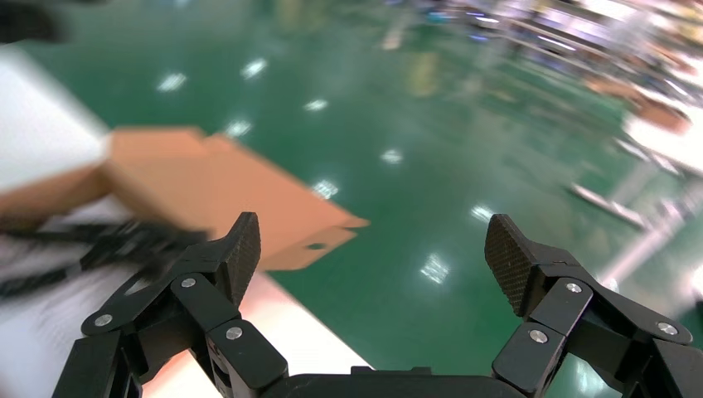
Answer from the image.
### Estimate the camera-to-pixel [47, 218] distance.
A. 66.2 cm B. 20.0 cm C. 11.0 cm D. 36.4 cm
D

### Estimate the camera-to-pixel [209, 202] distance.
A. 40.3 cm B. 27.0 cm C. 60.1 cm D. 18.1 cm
A

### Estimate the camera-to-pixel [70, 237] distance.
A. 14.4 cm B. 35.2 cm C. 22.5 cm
B

